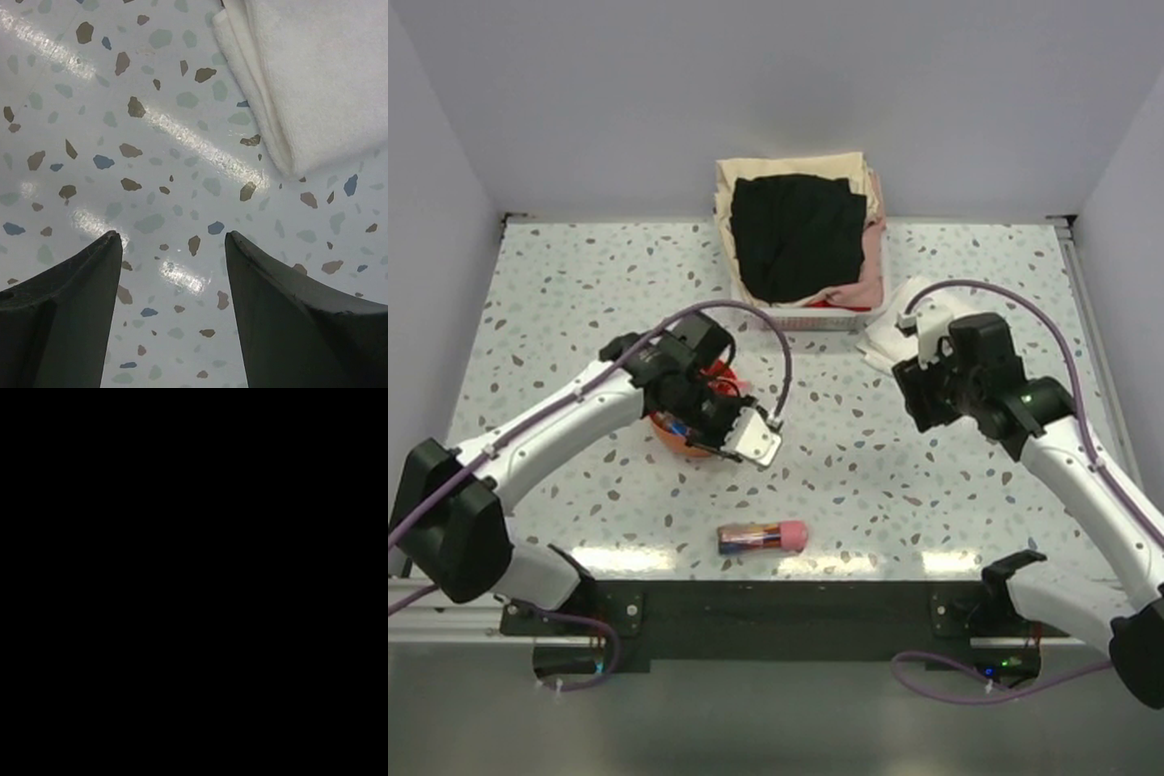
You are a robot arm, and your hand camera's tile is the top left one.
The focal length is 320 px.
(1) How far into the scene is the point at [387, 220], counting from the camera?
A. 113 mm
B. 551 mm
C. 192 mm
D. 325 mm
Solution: D.
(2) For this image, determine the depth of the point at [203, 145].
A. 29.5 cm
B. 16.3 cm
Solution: A.
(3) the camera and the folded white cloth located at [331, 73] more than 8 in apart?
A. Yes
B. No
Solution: A.
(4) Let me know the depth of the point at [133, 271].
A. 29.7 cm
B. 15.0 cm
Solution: A.
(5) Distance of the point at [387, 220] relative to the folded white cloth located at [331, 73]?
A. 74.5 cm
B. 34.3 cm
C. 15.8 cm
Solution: C.
